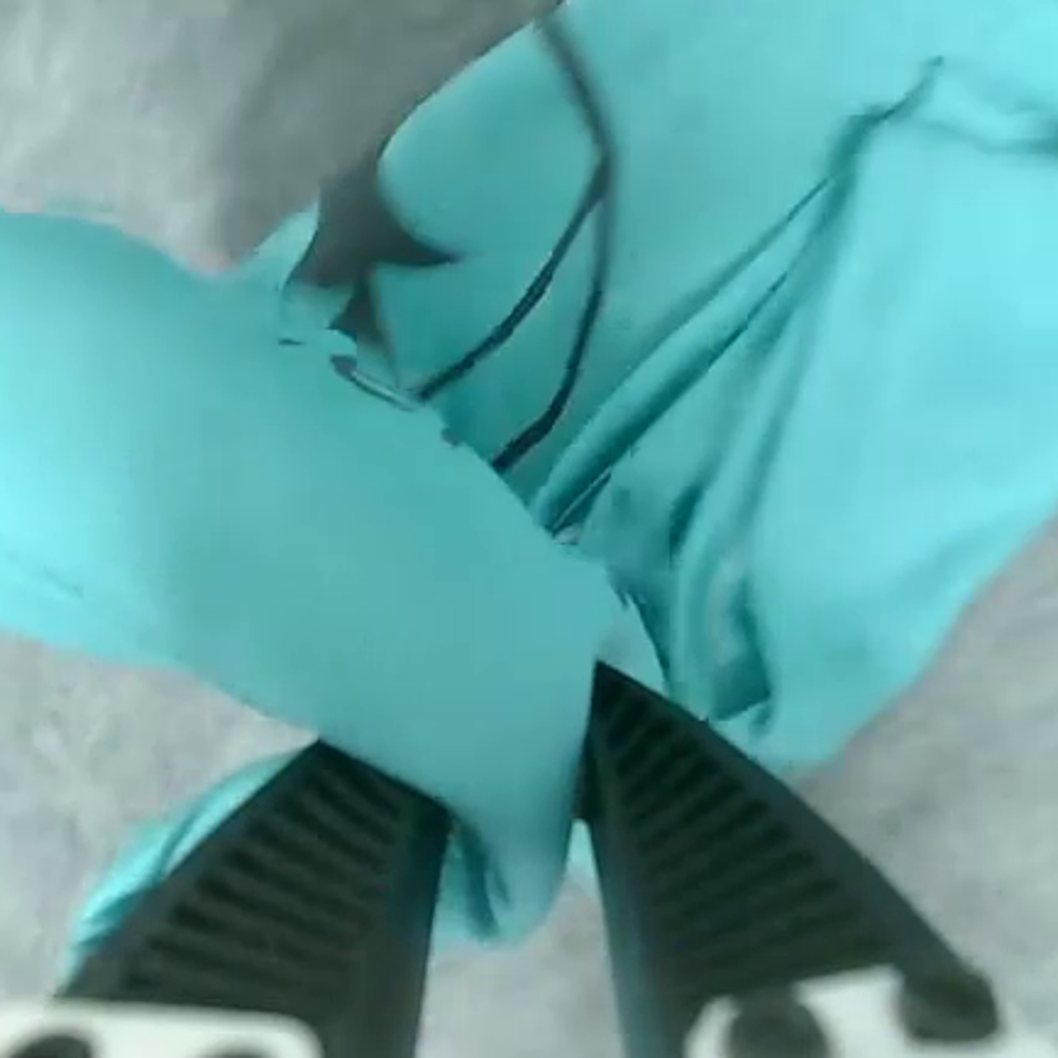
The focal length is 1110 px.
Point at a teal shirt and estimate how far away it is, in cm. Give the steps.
Pixel: (836, 313)
Opposite edges: (535, 20), (809, 763)
Size in pixels = sqrt((809 - 535)**2 + (763 - 20)**2) = 792 px
Physical size ~ 13.0 cm
Depth = focal length * physical size / size in pixels = 1110 * 13.0 / 792 = 18.2 cm
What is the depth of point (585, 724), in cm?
12.4
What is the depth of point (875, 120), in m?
0.170
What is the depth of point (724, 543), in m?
0.178
